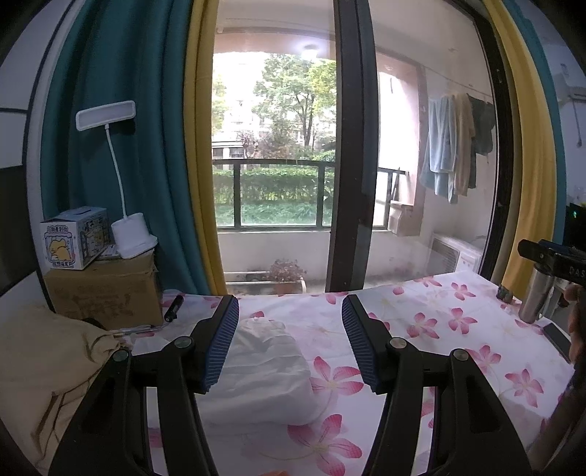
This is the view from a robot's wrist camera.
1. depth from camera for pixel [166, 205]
39.9 centimetres
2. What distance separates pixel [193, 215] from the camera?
42.4 centimetres
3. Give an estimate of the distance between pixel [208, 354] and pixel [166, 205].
40.7 centimetres
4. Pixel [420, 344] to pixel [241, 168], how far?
176.6 centimetres
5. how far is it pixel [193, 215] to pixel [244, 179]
148.4 centimetres
